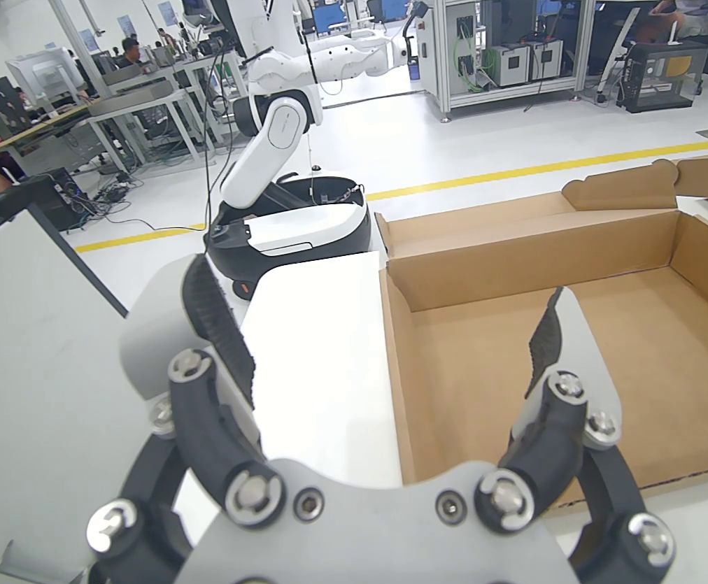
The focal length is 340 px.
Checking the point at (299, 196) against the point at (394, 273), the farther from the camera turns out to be the point at (299, 196).
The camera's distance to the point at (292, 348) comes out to 37.7cm.
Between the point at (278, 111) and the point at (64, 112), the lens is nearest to the point at (278, 111).
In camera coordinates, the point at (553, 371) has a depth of 8.5cm.
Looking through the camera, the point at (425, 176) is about 211.3cm away.
